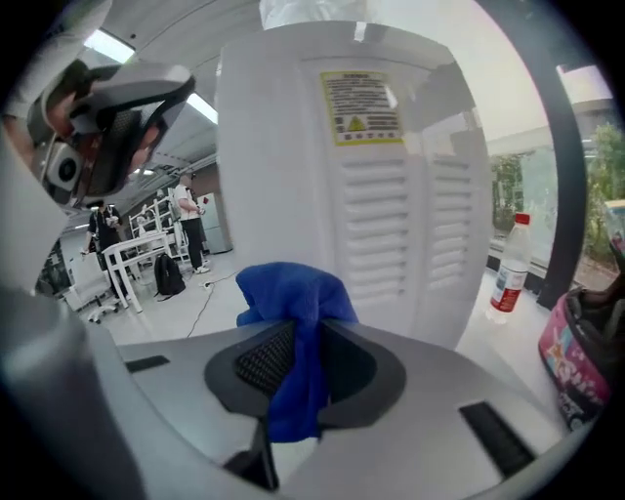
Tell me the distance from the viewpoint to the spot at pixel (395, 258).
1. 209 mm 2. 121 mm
2
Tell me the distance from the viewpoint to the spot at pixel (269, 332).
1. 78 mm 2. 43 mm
1
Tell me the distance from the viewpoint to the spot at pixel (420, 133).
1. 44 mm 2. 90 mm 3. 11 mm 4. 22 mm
2
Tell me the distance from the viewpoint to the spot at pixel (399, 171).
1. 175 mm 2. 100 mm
2
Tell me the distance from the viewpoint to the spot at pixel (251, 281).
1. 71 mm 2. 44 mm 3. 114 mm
3
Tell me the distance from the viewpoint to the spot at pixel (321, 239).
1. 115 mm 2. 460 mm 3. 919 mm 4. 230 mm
1
